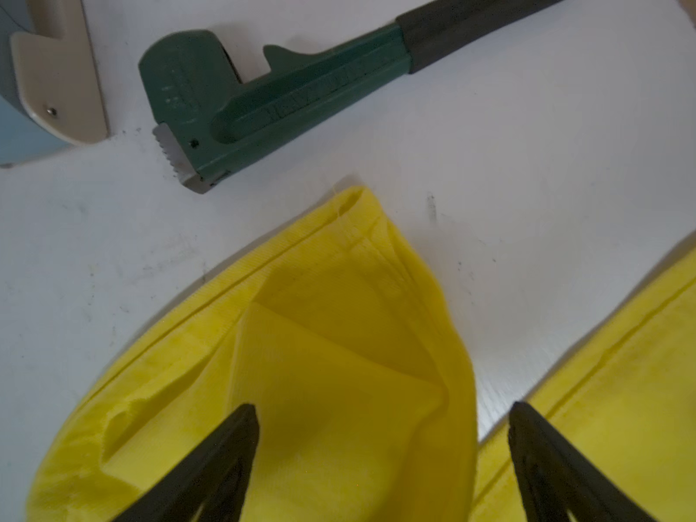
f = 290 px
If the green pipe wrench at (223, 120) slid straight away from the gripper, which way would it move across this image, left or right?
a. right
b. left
b.
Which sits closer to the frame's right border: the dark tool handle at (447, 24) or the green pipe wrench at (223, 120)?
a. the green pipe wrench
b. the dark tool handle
b.
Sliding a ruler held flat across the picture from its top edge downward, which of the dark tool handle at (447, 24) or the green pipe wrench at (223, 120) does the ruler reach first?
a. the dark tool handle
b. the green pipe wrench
a.
